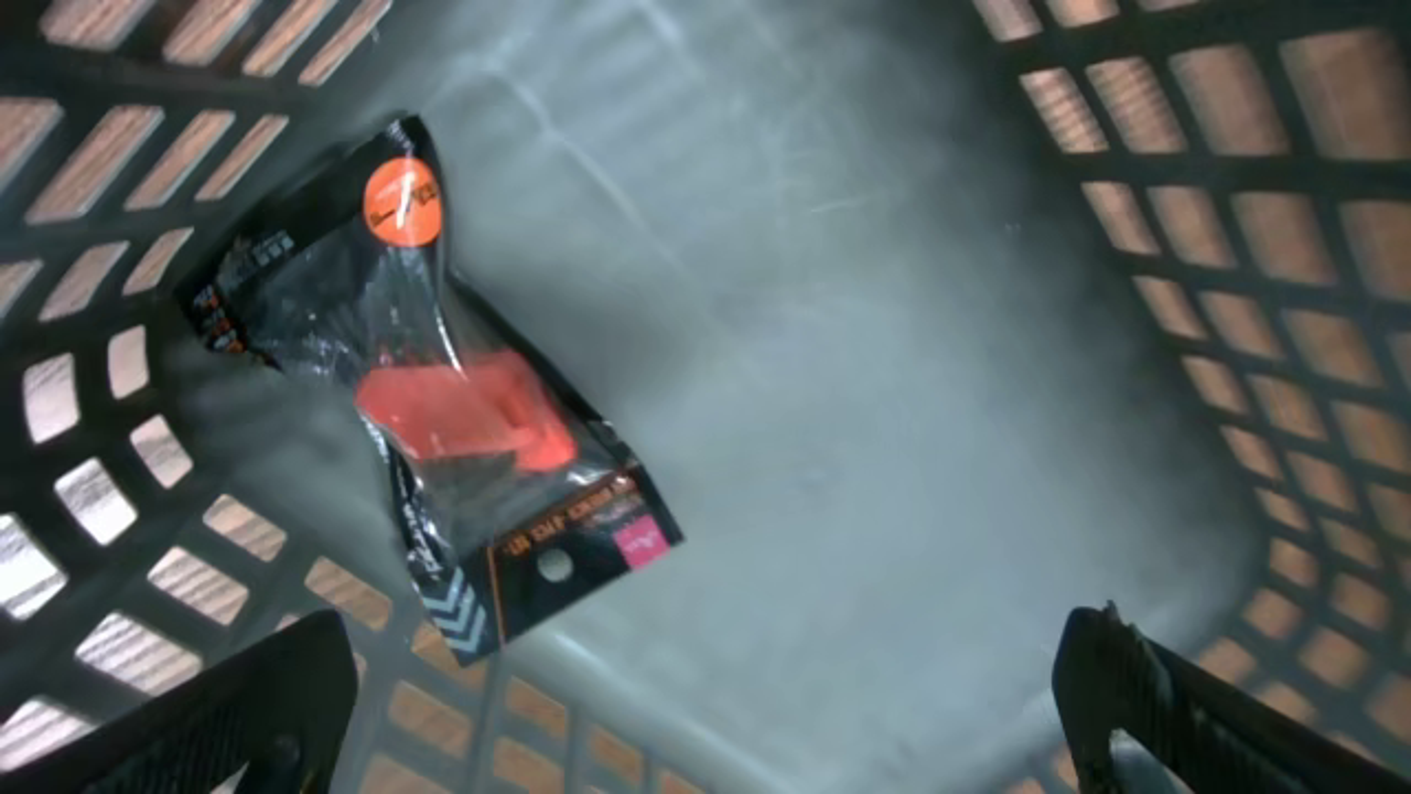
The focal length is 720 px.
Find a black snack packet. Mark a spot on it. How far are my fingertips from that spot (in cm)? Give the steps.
Where the fingertips would meet: pixel (699, 652), depth ≈ 9.5 cm
Black snack packet: pixel (532, 517), depth ≈ 22.3 cm
Ahead = object depth - fingertip depth = 22.3 - 9.5 = 12.8 cm
Right of the fingertips ≈ -5.3 cm
Down from the fingertips ≈ 0.3 cm
Total distance = √(ahead² + right² + down²) = √(12.8² + (-5.3)² + 0.3²) = 13.9 cm
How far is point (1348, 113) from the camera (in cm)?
12.5
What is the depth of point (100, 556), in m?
0.159
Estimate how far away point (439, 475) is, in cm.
18.9
